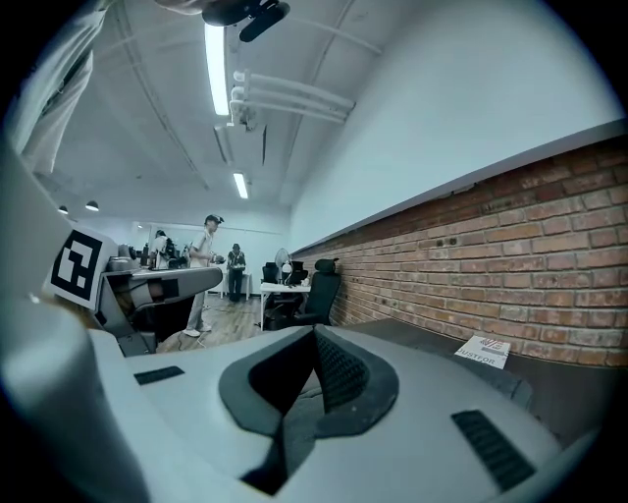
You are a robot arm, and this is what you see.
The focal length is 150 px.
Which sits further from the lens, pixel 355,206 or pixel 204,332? pixel 204,332
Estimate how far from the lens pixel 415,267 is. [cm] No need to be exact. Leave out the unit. 74
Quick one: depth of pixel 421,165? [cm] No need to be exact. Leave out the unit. 57
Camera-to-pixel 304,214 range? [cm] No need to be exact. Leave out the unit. 279
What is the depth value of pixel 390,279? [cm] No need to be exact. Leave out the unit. 92
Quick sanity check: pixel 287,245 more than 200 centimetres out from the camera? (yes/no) Yes.
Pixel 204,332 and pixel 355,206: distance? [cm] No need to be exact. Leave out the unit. 245
